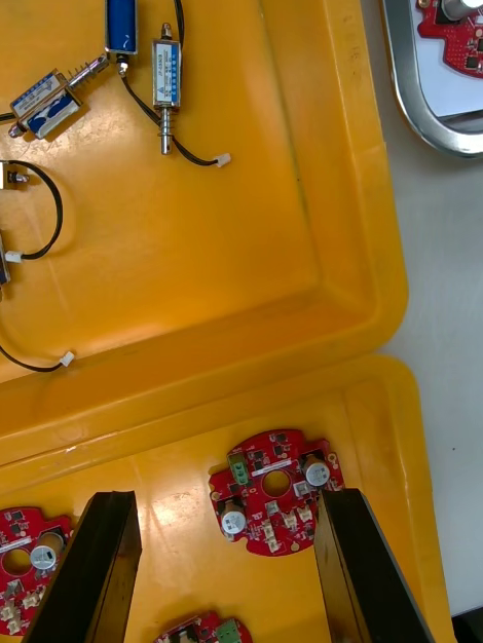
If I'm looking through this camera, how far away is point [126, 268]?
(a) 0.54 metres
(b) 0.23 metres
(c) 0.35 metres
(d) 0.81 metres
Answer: b
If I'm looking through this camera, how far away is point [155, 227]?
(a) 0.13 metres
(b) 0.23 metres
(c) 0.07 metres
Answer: b
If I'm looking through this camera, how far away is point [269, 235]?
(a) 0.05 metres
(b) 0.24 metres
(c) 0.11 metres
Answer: b
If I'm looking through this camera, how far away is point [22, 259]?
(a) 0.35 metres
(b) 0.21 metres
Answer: b
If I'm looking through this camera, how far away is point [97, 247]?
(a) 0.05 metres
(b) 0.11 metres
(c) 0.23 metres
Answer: c
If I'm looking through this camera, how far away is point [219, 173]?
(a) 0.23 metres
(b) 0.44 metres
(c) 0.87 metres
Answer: a
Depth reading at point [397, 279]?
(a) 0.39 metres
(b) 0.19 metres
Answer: b
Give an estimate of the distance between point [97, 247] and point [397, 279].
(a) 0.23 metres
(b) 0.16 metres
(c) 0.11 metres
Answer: b
